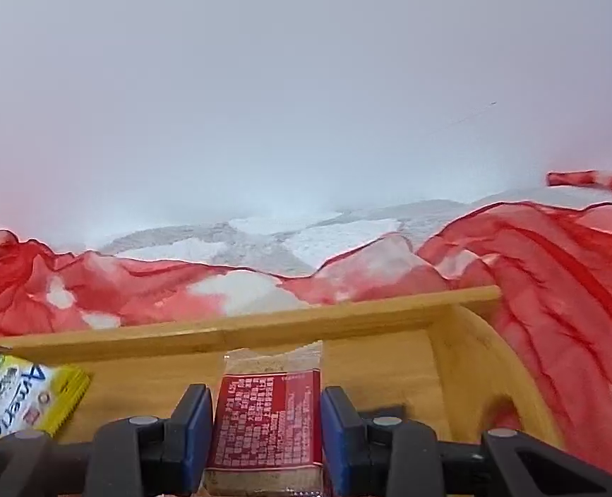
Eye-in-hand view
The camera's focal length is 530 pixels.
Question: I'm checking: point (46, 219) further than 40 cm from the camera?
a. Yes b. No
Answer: a

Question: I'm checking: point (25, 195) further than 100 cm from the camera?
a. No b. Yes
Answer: a

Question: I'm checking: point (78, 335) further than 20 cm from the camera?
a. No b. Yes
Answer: b

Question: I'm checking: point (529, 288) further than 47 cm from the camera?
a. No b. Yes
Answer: a

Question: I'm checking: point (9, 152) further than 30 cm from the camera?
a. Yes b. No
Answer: a

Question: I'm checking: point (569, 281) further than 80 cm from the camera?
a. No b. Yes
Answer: a

